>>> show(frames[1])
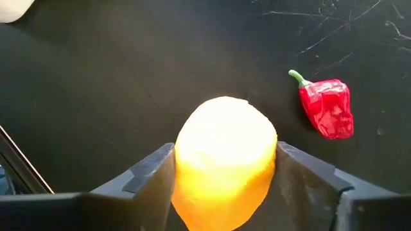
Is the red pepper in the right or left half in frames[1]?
right

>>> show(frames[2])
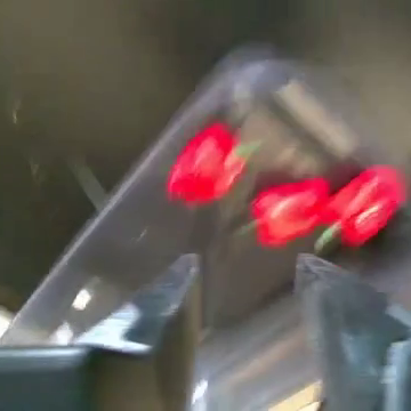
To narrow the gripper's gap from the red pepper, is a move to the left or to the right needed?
right

